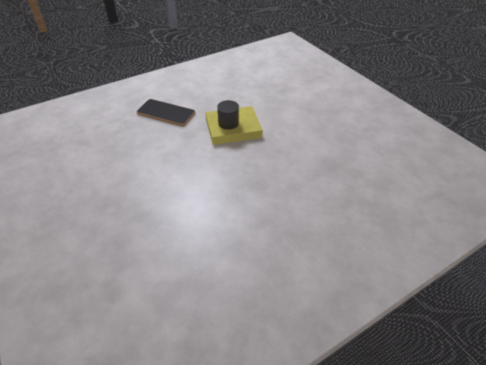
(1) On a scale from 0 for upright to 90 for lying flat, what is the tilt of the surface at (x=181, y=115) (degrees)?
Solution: 90
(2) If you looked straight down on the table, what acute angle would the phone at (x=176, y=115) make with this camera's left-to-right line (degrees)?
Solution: 22
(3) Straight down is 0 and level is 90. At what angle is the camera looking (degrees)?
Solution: 44
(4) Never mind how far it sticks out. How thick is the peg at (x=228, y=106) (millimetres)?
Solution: 51
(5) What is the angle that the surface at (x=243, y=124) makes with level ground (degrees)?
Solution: 0
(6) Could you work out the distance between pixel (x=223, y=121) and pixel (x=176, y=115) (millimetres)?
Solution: 148
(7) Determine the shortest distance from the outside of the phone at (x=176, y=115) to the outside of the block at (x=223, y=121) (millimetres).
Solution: 34
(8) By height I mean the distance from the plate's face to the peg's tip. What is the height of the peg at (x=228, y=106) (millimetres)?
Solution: 48
